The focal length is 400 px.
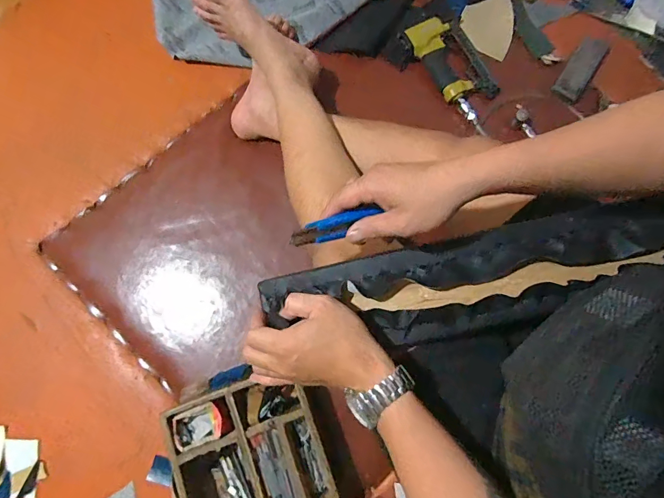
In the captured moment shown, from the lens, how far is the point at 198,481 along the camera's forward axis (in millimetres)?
650

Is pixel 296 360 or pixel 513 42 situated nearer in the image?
pixel 296 360

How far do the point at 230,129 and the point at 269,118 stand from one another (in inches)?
4.23

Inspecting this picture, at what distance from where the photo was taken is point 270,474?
0.612m

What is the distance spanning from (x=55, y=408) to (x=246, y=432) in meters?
0.358

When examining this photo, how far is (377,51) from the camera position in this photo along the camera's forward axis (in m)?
0.809

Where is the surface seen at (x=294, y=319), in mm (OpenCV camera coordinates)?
(-40, 73, 420)

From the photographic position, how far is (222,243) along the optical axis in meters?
0.763

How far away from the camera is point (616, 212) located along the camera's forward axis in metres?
0.450

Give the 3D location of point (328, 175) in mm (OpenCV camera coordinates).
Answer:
(-5, -106, 581)

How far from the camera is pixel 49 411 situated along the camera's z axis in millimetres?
699

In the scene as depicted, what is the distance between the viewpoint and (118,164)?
77.3cm

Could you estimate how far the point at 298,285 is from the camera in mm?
458

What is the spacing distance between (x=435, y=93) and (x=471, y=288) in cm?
50.9

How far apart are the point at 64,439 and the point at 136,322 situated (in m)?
0.224

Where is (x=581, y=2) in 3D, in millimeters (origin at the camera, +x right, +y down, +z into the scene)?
(529, -524, 856)

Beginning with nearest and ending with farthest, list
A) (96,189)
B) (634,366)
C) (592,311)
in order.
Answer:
1. (634,366)
2. (592,311)
3. (96,189)

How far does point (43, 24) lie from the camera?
856 millimetres

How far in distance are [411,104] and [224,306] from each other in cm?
53.3

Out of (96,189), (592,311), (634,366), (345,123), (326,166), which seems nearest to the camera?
(634,366)

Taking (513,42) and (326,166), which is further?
(513,42)

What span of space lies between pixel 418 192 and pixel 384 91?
1.673ft

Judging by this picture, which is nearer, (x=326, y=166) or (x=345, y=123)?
(x=326, y=166)
